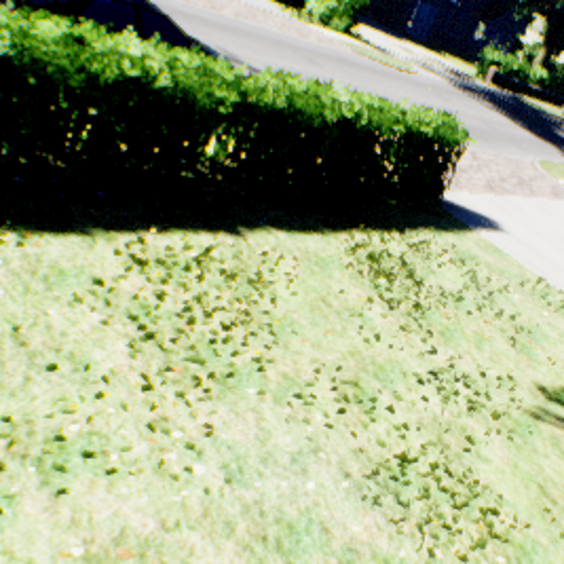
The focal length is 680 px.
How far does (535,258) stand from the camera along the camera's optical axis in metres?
14.8

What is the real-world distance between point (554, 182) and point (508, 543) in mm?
19728

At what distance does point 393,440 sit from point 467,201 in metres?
11.0

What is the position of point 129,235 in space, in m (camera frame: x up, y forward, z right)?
(0.53, 9.31, -1.83)

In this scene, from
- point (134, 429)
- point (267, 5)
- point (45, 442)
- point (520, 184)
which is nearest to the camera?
point (45, 442)

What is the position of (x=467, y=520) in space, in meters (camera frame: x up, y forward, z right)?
(-2.38, 6.31, 1.84)

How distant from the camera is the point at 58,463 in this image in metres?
5.50

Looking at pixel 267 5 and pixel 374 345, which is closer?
pixel 374 345

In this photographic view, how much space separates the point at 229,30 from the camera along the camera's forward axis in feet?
78.4

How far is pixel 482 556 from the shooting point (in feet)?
18.9

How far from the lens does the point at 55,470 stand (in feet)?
18.1

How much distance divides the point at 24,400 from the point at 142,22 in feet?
30.9

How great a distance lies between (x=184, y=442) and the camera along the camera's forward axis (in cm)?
619

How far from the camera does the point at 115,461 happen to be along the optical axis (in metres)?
5.76

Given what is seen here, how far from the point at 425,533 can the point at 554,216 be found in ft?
50.4

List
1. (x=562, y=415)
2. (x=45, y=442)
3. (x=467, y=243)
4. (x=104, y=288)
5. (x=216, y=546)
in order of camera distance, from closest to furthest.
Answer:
(x=216, y=546)
(x=45, y=442)
(x=104, y=288)
(x=562, y=415)
(x=467, y=243)

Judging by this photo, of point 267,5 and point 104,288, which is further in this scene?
point 267,5

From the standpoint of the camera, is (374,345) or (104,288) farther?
(374,345)

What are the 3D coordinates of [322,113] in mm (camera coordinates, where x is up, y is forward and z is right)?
(2787, 11934, 768)

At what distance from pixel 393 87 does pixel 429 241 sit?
15975mm

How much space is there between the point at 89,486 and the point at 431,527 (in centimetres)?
302

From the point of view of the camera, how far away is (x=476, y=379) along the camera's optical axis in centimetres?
894

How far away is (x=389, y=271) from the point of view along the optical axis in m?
11.2
